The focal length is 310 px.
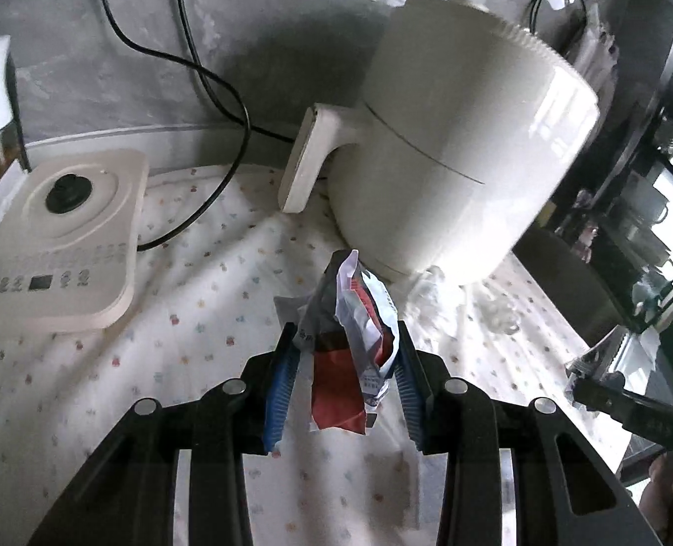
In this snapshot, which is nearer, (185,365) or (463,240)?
(185,365)

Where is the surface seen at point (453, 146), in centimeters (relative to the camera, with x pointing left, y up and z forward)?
(-8.3, 8.9, 19.1)

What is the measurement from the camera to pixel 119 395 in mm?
154

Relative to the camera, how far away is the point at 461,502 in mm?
41

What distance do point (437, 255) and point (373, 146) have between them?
111 millimetres

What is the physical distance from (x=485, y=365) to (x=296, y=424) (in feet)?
0.619

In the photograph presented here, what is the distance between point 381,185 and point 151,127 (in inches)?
11.16

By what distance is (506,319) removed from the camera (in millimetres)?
298

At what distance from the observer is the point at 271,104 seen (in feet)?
1.090

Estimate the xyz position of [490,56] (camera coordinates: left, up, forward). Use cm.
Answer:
(-10.1, 14.0, 14.3)

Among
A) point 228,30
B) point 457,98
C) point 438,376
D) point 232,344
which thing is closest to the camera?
point 438,376

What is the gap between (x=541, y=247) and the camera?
57.3 cm

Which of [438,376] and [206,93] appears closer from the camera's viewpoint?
[438,376]

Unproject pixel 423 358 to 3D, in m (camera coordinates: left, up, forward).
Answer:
(-0.028, -0.028, 0.093)

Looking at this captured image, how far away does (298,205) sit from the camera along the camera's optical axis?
29.0 centimetres

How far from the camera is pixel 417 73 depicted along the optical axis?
187mm

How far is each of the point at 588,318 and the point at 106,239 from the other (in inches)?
32.33

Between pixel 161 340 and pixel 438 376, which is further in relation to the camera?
pixel 161 340

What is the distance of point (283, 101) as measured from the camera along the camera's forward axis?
334 millimetres

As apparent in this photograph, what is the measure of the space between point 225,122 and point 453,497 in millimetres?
396

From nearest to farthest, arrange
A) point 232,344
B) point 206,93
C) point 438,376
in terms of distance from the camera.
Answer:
1. point 438,376
2. point 232,344
3. point 206,93

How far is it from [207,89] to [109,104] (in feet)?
0.407

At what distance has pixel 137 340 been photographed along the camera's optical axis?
18.0cm
